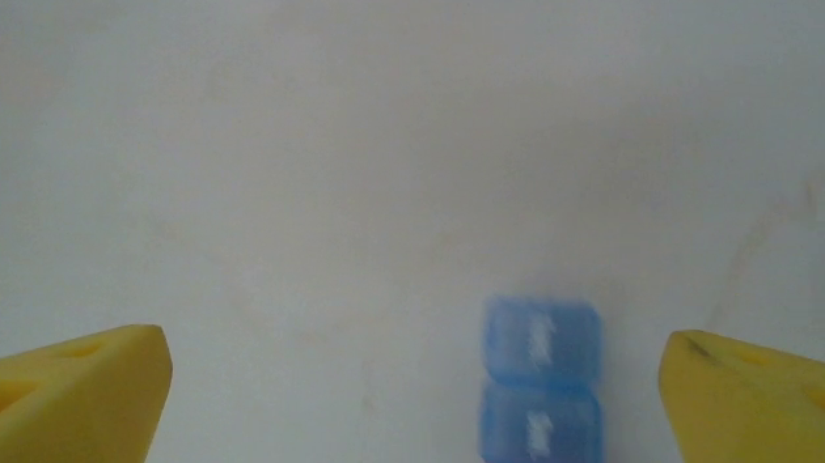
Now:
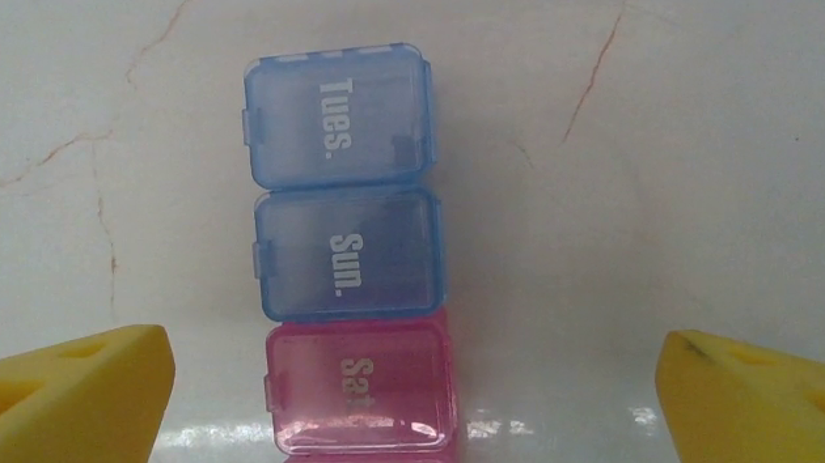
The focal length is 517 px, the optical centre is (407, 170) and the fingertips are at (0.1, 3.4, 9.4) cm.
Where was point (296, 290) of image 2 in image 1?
[502, 444]
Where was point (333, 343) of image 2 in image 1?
out of view
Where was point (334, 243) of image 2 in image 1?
[529, 416]
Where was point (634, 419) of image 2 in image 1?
out of view
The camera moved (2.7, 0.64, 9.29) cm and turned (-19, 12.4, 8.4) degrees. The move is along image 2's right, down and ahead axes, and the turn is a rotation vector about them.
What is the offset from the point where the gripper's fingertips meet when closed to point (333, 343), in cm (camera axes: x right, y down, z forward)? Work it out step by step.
Same point in image 1: out of view, so can't triangulate
Depth ≈ 10.6 cm
Right of the camera = (x - centre x) × depth / focal length = (333 - 407) × 10.6 / 517 = -1.5 cm
Down from the camera = (y - centre y) × depth / focal length = (343 - 170) × 10.6 / 517 = 3.5 cm
Offset = (right, down, depth) - fingertips = (-1.5, 3.5, 10.6) - (0.1, 3.4, 9.4) = (-1.6, 0.1, 1.2) cm
Would closing now pinch that exact spot? maybe
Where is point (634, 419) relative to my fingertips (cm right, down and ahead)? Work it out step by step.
Same point in image 1: out of view, so can't triangulate
Depth ≈ 12.3 cm
Right of the camera = (x - centre x) × depth / focal length = (634 - 407) × 12.3 / 517 = 5.4 cm
Down from the camera = (y - centre y) × depth / focal length = (419 - 170) × 12.3 / 517 = 5.9 cm
Offset = (right, down, depth) - fingertips = (5.4, 5.9, 12.3) - (0.1, 3.4, 9.4) = (5.3, 2.5, 2.9) cm
Would closing now pinch that exact spot? no
